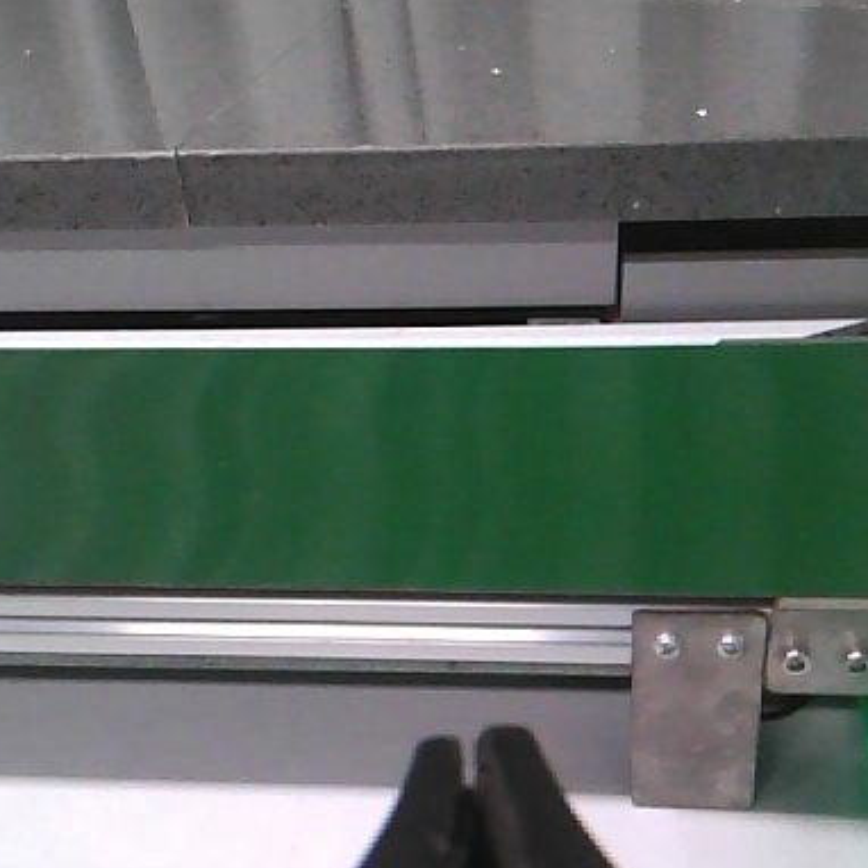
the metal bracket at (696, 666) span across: 3.3 cm
